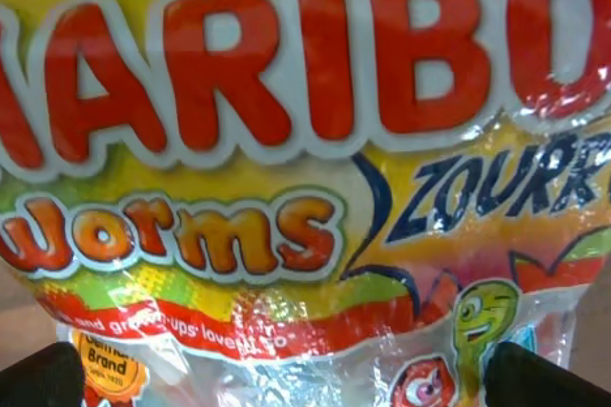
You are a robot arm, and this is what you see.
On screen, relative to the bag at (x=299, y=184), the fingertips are lower.
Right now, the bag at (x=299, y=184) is 5.2 centimeters from the gripper tips.
